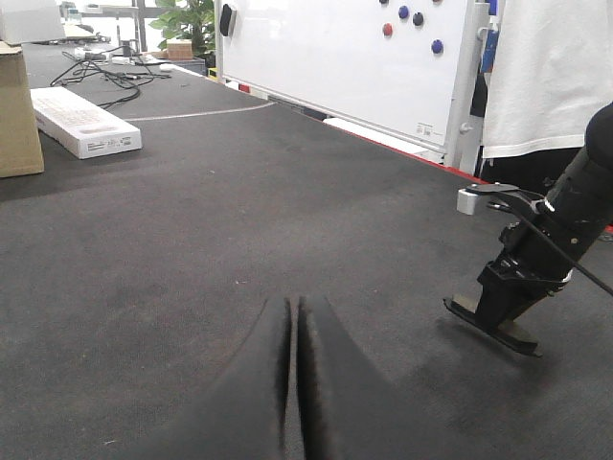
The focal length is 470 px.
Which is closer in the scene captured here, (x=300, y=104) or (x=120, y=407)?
(x=120, y=407)

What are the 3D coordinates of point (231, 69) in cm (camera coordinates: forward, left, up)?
(183.8, 24.8, 53.9)

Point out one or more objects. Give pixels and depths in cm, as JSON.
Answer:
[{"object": "whiteboard", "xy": [335, 47], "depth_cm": 133.3}]

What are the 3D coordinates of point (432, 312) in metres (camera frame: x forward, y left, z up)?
(0.575, -0.166, -0.126)

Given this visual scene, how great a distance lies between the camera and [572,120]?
34.31 inches

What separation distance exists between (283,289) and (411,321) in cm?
16.2

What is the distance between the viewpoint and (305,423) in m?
0.101

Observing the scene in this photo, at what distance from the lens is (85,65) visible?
2039mm

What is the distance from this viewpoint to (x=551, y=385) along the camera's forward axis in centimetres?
47.5

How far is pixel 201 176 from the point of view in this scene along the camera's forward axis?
0.959m

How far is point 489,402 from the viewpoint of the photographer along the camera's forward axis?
17.80 inches

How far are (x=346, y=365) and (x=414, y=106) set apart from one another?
3.707 feet

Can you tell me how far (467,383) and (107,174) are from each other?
0.756 m

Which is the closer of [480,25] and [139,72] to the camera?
[480,25]

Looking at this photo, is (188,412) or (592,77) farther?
(592,77)

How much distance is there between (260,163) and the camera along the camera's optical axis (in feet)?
3.439

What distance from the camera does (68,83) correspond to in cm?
175.4

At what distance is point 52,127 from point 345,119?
0.754 meters
